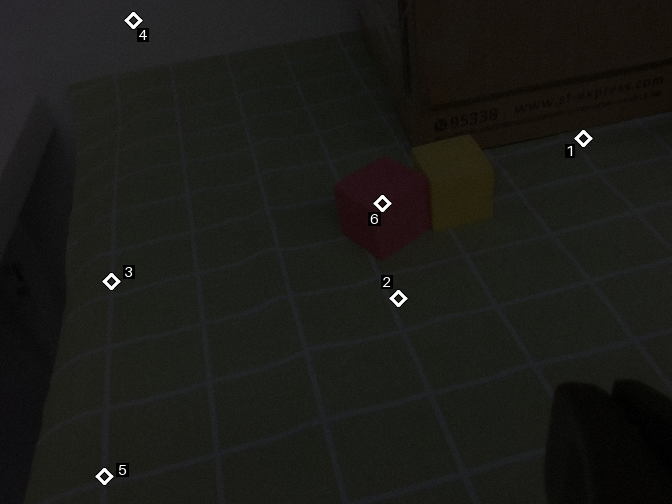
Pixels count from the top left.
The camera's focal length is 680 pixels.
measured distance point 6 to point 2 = 2 inches
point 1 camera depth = 18 inches
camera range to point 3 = 16 inches
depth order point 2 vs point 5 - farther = point 2
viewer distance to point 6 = 15 inches
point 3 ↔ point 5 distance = 5 inches
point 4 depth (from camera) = 24 inches
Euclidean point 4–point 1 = 16 inches
